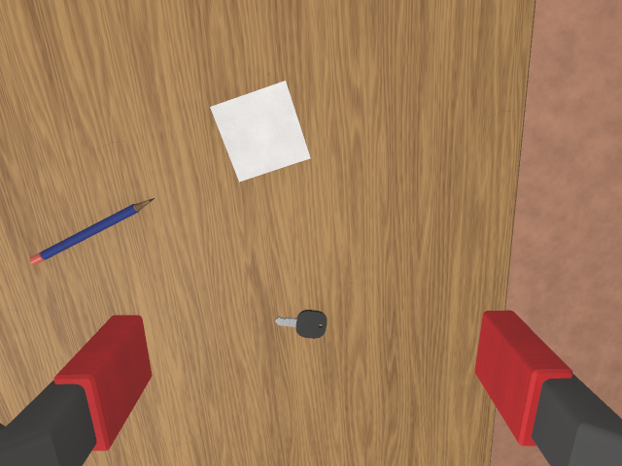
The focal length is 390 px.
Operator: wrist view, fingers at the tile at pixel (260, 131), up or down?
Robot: up
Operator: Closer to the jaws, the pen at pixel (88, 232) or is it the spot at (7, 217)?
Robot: the pen at pixel (88, 232)
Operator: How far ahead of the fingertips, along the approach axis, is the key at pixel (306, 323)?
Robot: roughly 0.230 m
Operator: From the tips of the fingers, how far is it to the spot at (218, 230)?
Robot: roughly 0.248 m
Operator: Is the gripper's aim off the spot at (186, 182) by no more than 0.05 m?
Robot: nope
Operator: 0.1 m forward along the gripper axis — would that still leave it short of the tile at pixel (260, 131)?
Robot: yep
